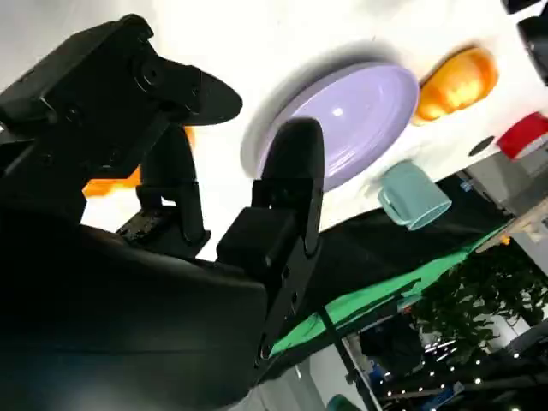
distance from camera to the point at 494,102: 0.517 meters.
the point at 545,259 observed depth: 2.066 meters.
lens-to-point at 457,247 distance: 1.055 meters.
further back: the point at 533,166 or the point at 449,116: The point at 533,166.
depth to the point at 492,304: 3.776 meters.
